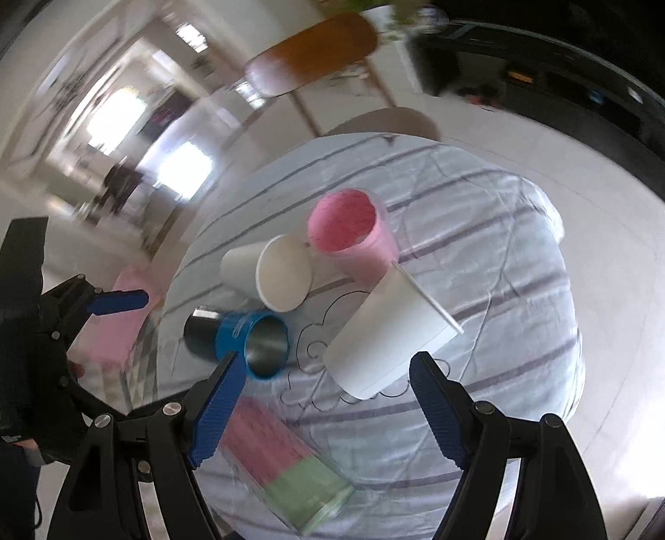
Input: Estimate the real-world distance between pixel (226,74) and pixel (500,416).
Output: My estimate is 3319 millimeters.
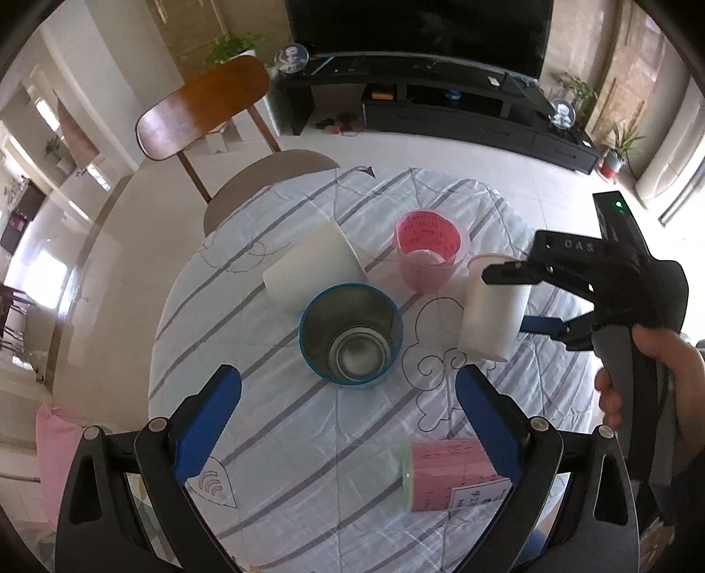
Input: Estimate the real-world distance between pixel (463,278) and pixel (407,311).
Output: My estimate is 74 millimeters.
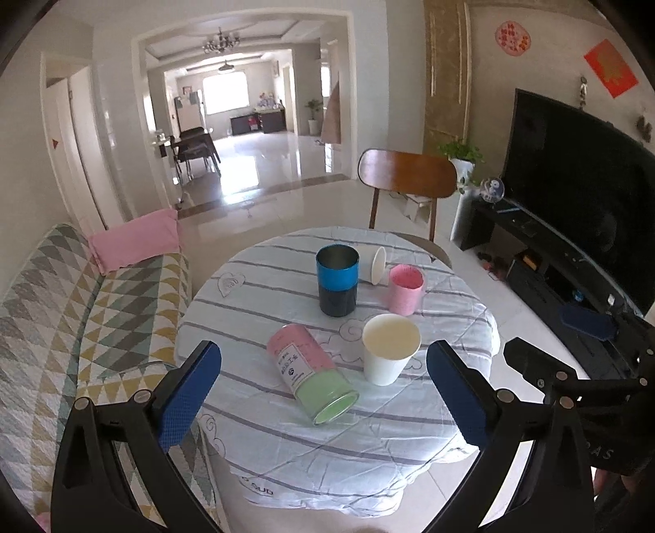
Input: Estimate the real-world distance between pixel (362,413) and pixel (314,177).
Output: My estimate is 3075 millimeters.
